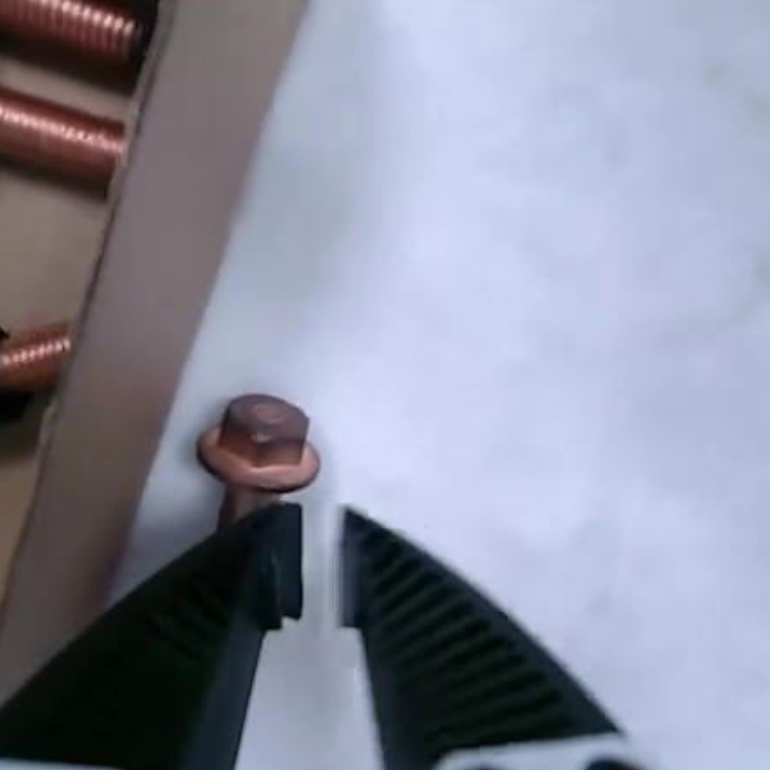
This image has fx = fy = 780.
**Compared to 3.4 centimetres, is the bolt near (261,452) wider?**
no

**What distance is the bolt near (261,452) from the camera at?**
0.128 metres.

